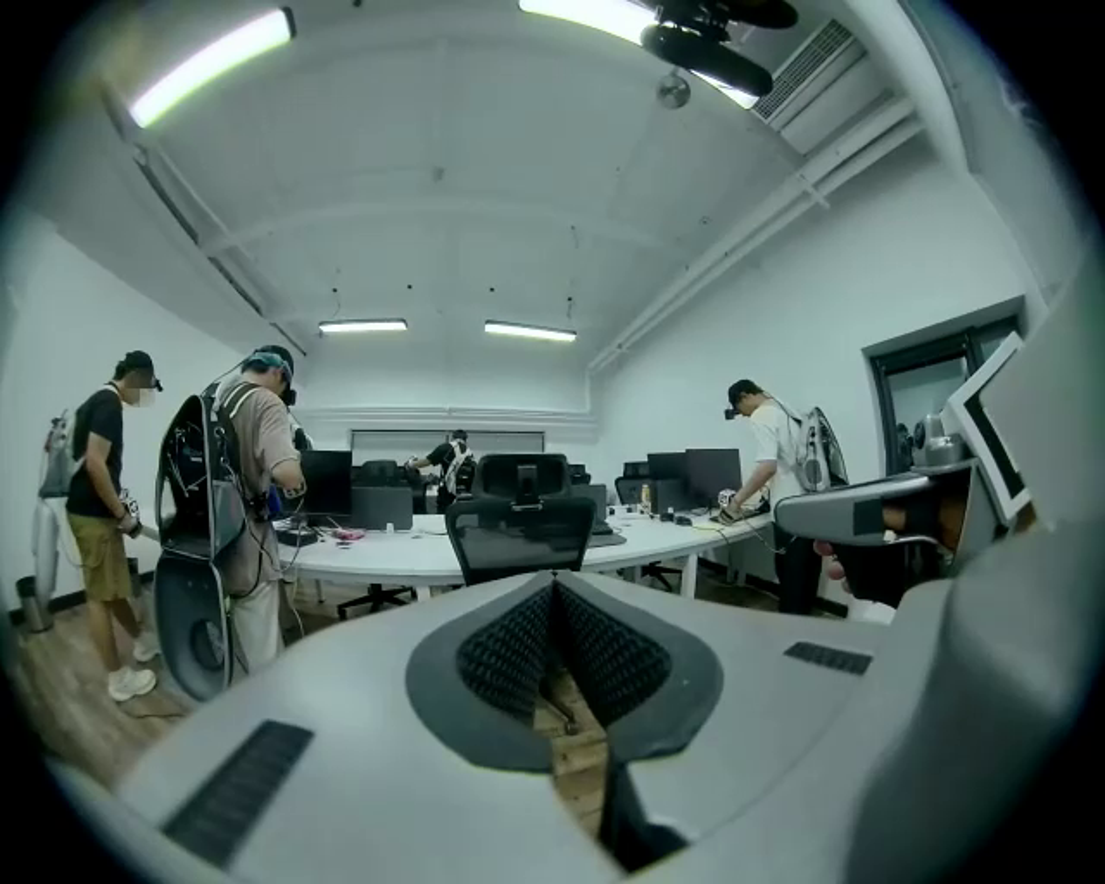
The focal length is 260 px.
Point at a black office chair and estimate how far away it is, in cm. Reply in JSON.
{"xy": [520, 524], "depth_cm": 81.7}
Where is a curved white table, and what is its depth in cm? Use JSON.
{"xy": [389, 558], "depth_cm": 89.0}
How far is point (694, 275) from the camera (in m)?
2.091
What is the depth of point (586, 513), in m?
0.883
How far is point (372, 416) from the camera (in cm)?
381.8
